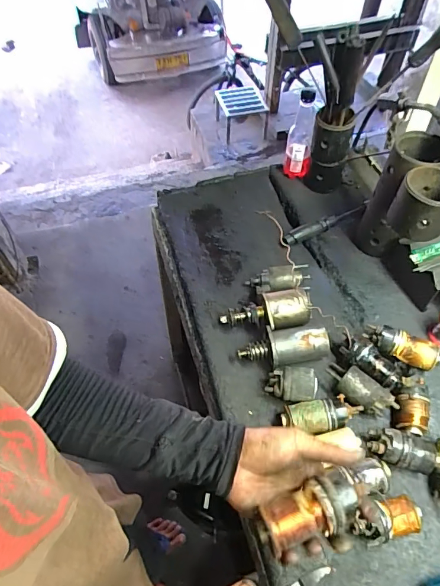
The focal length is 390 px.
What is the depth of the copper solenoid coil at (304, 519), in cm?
38.5
